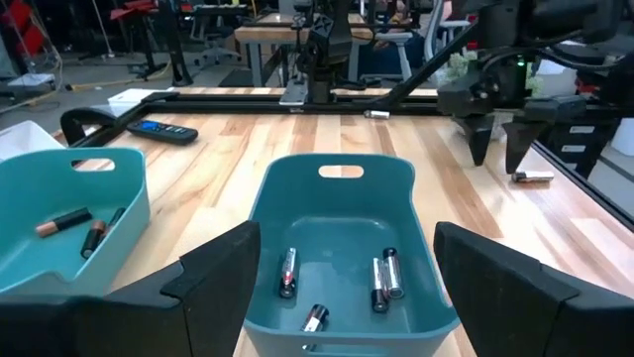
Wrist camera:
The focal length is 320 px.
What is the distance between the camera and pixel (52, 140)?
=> 195.3 centimeters
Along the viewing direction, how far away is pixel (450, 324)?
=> 16.8 centimeters
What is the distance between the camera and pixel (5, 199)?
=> 32.4 centimeters
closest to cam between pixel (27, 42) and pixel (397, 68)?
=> pixel (397, 68)
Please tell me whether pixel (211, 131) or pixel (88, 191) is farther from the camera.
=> pixel (211, 131)
